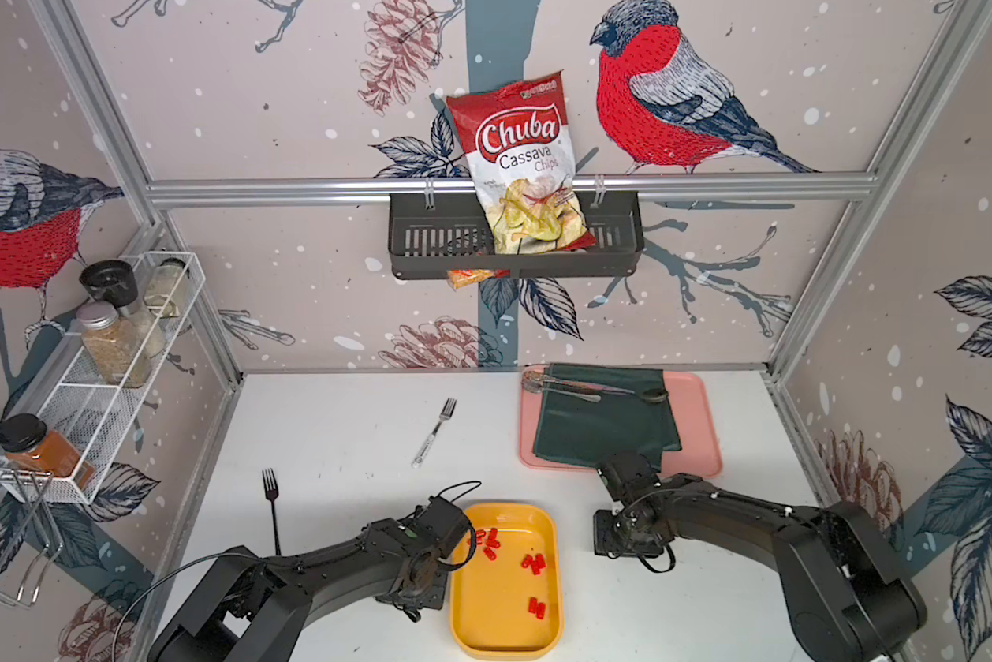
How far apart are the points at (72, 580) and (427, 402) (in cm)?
65.2
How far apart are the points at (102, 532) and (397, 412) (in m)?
0.533
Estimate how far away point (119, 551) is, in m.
0.904
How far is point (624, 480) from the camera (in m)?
0.786
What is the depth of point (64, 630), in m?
0.785
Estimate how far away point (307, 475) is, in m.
1.071
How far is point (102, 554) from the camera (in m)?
0.865
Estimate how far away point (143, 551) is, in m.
0.966
